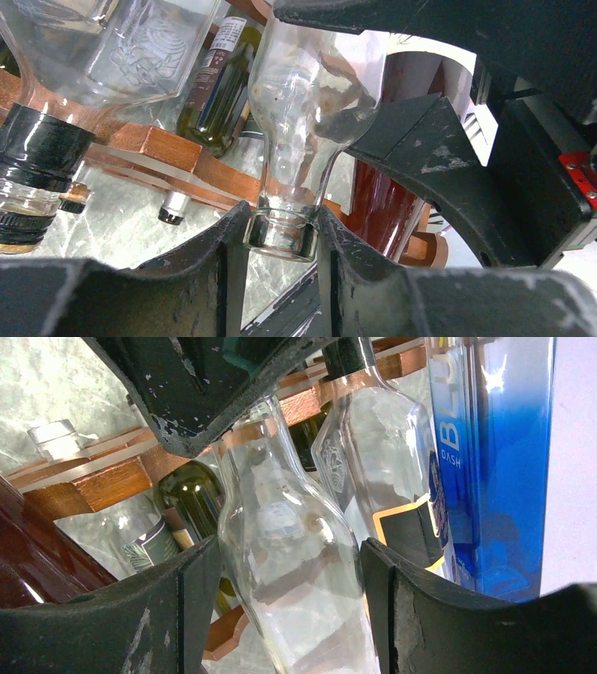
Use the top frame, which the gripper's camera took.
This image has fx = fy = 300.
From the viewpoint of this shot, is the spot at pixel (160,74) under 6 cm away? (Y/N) N.
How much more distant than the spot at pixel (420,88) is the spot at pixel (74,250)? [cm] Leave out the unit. 13.3
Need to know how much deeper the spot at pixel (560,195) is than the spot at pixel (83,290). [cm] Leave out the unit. 5.6
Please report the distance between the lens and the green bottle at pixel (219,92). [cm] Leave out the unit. 35.4
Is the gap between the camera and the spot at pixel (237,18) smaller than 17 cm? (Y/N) N.
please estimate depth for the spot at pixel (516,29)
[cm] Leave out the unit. 6.4
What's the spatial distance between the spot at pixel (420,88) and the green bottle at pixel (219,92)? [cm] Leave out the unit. 23.4
